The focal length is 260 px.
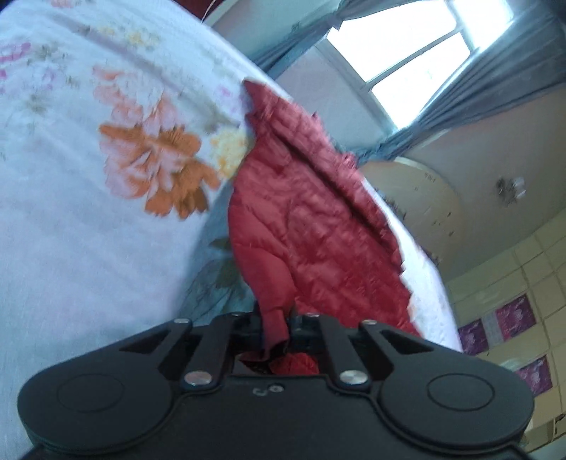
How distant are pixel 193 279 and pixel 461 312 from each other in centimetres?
335.3

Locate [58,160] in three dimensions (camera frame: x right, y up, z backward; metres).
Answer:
(-0.121, 0.044, -0.104)

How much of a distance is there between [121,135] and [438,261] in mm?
2949

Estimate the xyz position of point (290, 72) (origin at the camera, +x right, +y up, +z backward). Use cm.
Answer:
(7.8, 100.2, -135.3)

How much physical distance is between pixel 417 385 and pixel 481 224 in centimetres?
289.4

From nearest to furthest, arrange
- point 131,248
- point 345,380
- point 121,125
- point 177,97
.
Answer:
point 345,380
point 131,248
point 121,125
point 177,97

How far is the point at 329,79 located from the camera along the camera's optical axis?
139.1 centimetres

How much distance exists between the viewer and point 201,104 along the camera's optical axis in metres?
0.253

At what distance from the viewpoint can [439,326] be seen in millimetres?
743

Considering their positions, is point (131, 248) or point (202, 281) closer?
point (131, 248)

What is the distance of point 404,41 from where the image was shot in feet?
3.780

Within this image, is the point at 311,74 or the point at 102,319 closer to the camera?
the point at 102,319

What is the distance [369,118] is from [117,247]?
1.790 metres

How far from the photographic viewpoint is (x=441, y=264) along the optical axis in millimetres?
2491

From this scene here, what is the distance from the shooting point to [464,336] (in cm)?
233.2

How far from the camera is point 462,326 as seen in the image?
240.8 centimetres

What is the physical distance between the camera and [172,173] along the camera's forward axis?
175 millimetres

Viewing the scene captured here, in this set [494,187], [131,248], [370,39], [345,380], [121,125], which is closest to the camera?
[345,380]

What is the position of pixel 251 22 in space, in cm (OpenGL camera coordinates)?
(-14.7, 122.1, -111.2)

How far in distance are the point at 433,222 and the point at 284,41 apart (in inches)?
74.42

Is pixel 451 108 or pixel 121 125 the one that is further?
pixel 451 108

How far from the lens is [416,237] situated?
2.194 metres

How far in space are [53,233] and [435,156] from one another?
7.082ft
